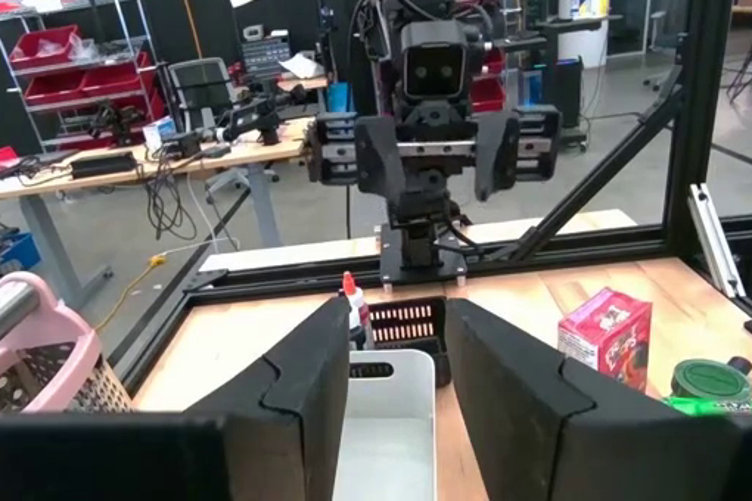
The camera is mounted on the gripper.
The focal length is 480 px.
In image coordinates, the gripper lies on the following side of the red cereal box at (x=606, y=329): left.
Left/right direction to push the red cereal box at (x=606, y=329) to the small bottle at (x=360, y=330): left.
